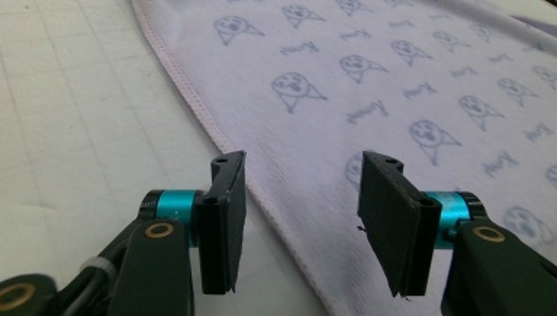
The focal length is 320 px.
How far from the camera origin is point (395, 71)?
20.3 cm

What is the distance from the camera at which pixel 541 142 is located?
0.193 metres

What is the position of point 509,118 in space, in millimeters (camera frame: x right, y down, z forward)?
(147, -25, 202)

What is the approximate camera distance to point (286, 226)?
0.385 feet

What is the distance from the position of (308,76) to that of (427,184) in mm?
85

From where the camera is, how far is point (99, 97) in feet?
0.436

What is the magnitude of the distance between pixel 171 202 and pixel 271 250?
49 millimetres

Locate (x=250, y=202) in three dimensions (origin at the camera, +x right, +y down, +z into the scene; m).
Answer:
(-0.011, 0.017, 0.121)

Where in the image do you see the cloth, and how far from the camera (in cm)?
(372,76), 19.3 cm

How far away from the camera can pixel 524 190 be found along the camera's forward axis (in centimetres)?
16.4

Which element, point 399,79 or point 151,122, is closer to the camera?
point 151,122

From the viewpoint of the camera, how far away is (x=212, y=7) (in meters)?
0.199

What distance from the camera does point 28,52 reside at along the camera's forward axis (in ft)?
0.455

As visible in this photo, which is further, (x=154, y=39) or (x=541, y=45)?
(x=541, y=45)

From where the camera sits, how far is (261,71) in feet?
0.562

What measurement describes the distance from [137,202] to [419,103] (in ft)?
0.534

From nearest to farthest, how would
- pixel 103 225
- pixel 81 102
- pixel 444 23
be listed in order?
1. pixel 103 225
2. pixel 81 102
3. pixel 444 23

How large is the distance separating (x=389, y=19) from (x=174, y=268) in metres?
0.255
